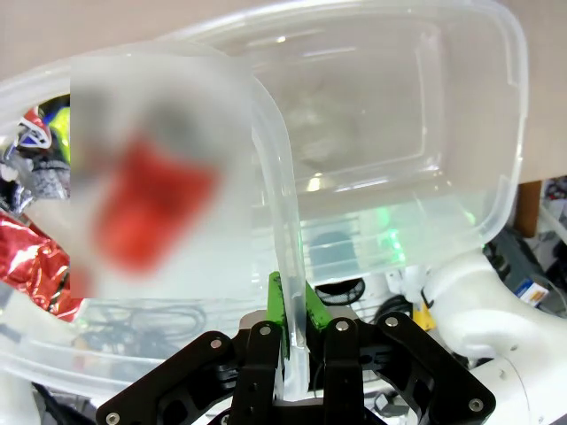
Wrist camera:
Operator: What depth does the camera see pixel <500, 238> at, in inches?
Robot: around 55.8 inches
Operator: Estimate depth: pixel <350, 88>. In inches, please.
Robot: around 10.6 inches
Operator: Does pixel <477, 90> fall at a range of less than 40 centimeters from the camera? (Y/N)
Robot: Y
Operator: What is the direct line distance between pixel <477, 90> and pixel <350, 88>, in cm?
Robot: around 13.5 centimeters
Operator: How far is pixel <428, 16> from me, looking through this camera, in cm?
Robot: around 22.8 centimeters
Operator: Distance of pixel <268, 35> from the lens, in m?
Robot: around 0.241 meters
